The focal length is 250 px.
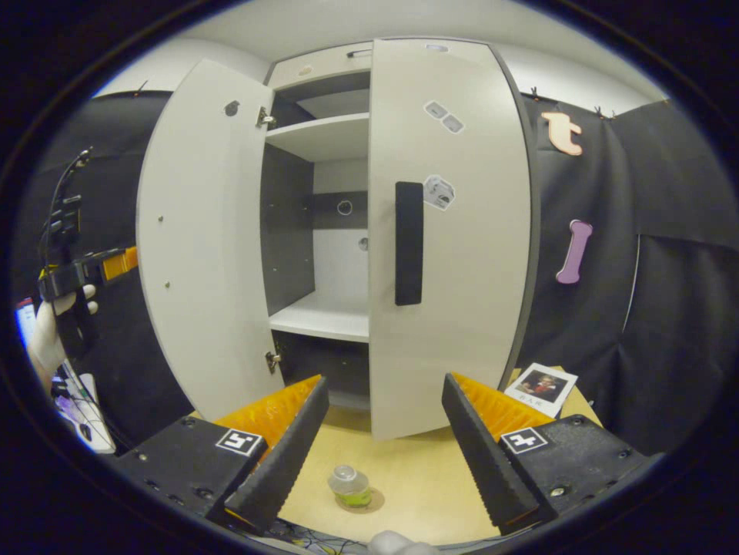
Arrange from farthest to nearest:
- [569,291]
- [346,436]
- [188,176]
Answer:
1. [569,291]
2. [346,436]
3. [188,176]

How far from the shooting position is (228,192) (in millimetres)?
336

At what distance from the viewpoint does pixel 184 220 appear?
264 millimetres

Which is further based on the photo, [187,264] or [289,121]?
[289,121]

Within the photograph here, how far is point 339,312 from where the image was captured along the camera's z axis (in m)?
0.534

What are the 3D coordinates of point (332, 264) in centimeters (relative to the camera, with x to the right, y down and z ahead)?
(-9.8, -3.9, 65.3)

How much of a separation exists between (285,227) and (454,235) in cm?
37.6

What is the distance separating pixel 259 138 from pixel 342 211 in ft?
0.997

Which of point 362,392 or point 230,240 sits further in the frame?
point 362,392

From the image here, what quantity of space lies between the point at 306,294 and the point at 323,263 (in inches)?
4.21

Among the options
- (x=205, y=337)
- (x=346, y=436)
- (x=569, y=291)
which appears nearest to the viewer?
(x=205, y=337)

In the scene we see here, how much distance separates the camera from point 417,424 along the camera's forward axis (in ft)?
1.234

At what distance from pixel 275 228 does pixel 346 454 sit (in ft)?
2.023

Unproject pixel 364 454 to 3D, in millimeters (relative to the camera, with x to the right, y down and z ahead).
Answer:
(-18, 479, 447)

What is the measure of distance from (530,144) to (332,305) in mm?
557

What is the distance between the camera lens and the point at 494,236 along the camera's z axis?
0.320 meters

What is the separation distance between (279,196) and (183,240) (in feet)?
0.876

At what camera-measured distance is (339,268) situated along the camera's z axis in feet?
2.135

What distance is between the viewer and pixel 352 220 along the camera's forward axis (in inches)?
24.09

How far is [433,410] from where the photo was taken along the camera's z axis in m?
0.374

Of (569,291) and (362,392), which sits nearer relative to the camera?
(362,392)

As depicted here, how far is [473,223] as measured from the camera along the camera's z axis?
313mm

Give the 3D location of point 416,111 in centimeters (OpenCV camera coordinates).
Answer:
(6.1, -25.8, 25.9)
